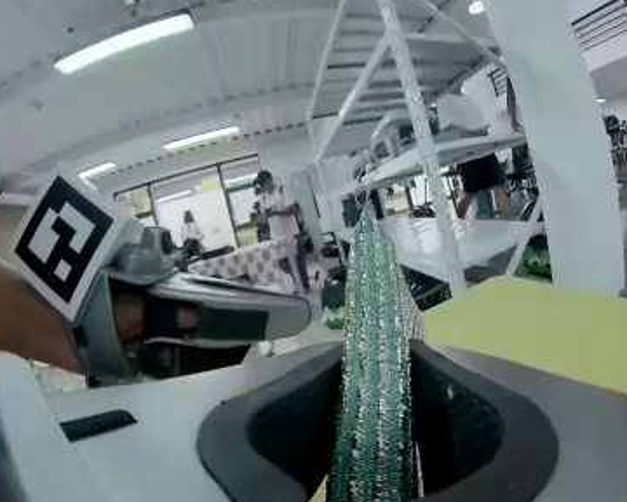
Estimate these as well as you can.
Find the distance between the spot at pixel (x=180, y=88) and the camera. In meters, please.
around 3.043 meters
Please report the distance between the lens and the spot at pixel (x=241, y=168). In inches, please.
around 198.6 inches
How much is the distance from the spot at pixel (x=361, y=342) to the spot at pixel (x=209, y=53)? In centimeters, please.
around 346.6 centimeters
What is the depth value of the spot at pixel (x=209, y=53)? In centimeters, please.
around 247.9 centimeters
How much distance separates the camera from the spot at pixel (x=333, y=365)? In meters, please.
around 0.088 meters
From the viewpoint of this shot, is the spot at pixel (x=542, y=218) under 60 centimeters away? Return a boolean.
false
